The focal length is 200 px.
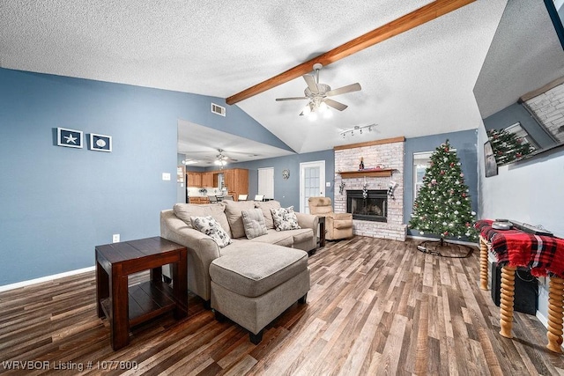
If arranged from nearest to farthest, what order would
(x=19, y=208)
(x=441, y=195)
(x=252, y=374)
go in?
(x=252, y=374) < (x=19, y=208) < (x=441, y=195)

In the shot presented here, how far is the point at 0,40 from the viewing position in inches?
72.3

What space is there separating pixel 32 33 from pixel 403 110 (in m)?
5.05

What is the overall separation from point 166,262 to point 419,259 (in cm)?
360

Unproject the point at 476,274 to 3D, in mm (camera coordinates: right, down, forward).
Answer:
(2571, 1143, 2678)

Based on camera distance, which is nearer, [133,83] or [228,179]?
[133,83]

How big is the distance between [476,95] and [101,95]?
5.14 meters

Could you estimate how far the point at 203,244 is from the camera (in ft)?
5.82

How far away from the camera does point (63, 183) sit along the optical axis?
253 cm

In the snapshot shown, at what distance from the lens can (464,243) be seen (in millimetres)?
4145

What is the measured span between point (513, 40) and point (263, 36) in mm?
2285

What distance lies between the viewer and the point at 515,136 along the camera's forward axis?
6.47 feet

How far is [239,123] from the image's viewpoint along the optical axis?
4.62m

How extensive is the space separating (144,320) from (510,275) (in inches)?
111

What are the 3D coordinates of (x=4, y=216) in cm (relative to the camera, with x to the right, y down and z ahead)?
(-304, 31, 222)

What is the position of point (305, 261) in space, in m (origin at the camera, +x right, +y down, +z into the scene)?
(0.22, 0.70, 1.92)

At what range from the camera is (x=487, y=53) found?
2.27 meters

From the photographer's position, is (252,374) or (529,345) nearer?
(252,374)

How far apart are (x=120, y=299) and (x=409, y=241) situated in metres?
4.93

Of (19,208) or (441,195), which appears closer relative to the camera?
(19,208)

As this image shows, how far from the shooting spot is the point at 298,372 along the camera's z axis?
1.22m

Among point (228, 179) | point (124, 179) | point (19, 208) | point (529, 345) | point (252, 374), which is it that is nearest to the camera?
point (252, 374)

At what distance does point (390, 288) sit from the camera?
7.49 feet
